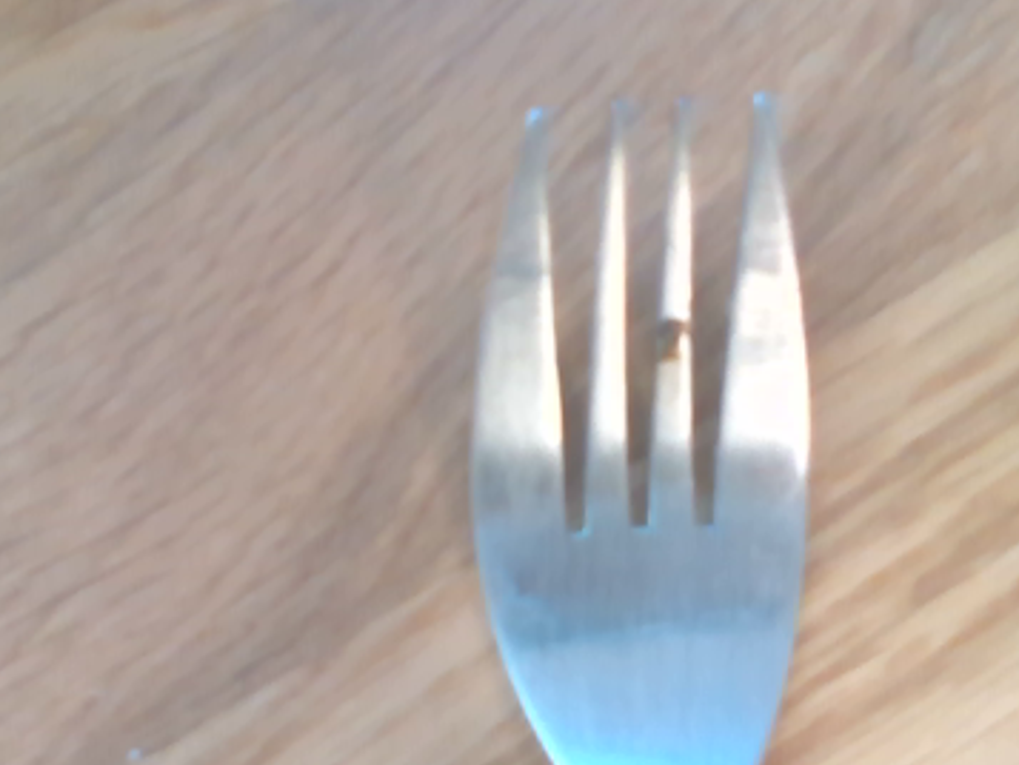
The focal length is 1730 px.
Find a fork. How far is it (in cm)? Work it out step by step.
Position in the image: (643, 632)
Opposite edges: (489, 605), (797, 605)
Size in pixels = 797 - 489 = 308 px
Real size ≈ 2.5 cm
Distance from the camera = focal length * real size / size in pixels = 1730 * 2.5 / 308 = 14.0 cm
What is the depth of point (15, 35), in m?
0.149
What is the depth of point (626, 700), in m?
0.141
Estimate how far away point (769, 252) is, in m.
0.147
